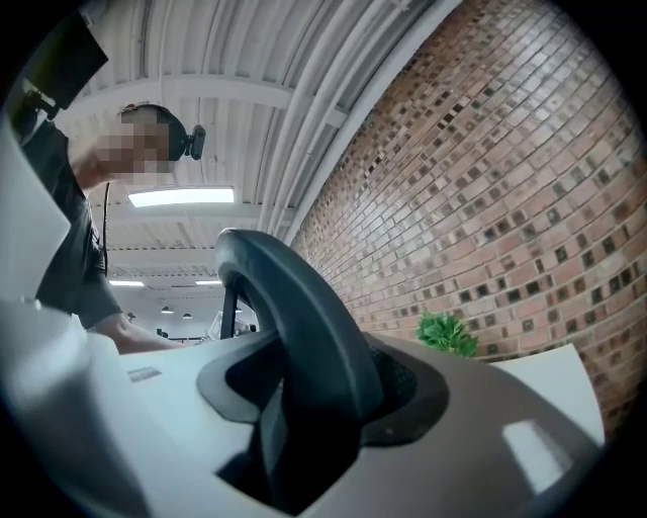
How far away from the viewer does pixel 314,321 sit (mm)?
67

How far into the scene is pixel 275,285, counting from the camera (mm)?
75

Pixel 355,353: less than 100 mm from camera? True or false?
True.

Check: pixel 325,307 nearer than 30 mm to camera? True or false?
False.

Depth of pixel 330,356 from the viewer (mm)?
64

